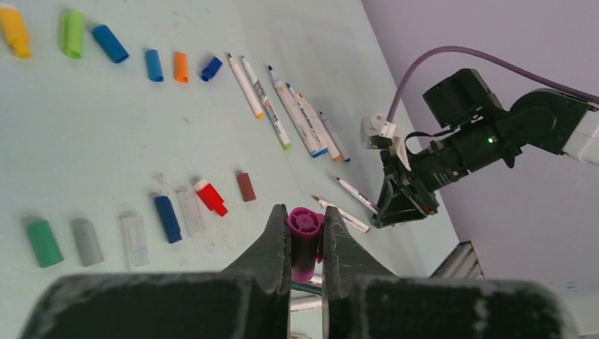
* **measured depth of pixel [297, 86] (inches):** 19.8
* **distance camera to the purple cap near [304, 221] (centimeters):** 12.1
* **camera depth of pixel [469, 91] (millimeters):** 396
